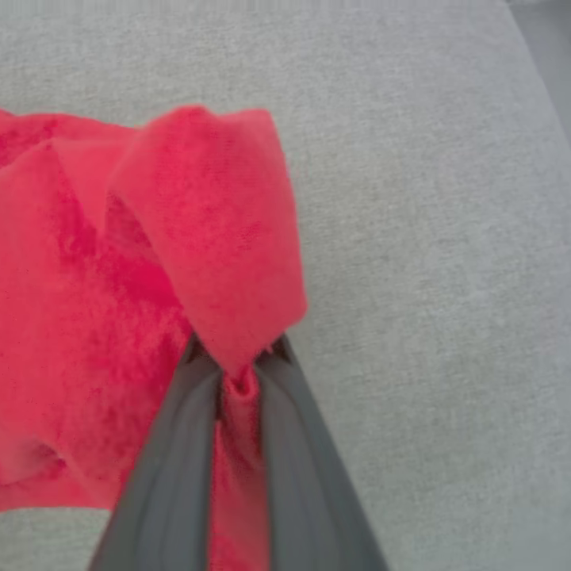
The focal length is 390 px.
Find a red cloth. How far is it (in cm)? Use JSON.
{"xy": [4, 286], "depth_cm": 13.9}
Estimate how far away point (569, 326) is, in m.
0.185
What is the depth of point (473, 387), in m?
0.177
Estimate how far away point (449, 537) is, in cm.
16.4
